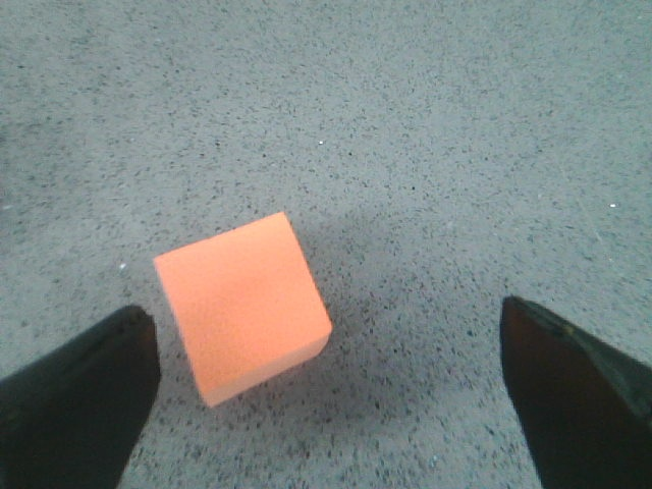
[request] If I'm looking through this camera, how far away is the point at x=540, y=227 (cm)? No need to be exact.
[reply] Approx. 31 cm
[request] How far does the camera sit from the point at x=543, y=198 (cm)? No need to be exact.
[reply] Approx. 32 cm
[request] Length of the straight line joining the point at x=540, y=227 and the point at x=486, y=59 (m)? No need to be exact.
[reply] Approx. 0.13 m
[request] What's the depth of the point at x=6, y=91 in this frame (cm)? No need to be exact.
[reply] Approx. 30 cm
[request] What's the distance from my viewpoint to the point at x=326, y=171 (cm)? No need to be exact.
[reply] Approx. 31 cm
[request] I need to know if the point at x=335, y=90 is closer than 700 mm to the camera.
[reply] Yes
